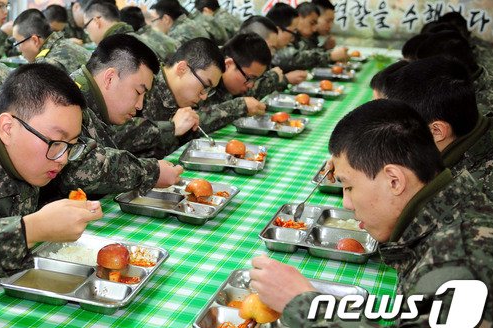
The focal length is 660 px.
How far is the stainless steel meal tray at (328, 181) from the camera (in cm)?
352.7
